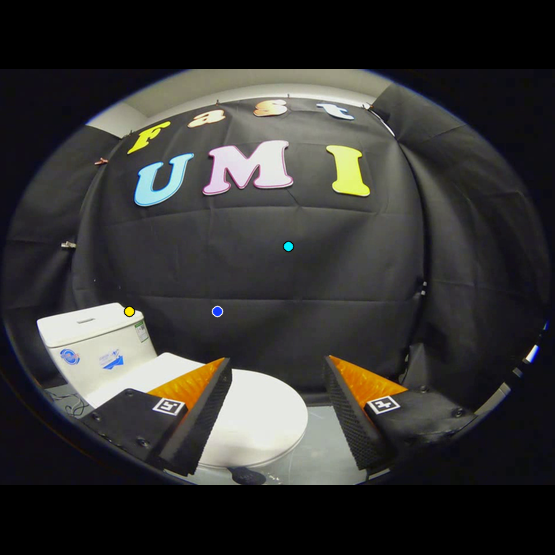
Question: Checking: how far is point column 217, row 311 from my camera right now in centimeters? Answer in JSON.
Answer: {"answer_cm": 68.4}

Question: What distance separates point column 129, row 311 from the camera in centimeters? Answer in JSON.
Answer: {"answer_cm": 46.7}

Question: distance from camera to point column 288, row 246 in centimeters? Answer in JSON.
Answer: {"answer_cm": 66.5}

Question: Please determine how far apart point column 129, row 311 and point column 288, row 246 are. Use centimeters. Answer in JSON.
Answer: {"answer_cm": 60.6}

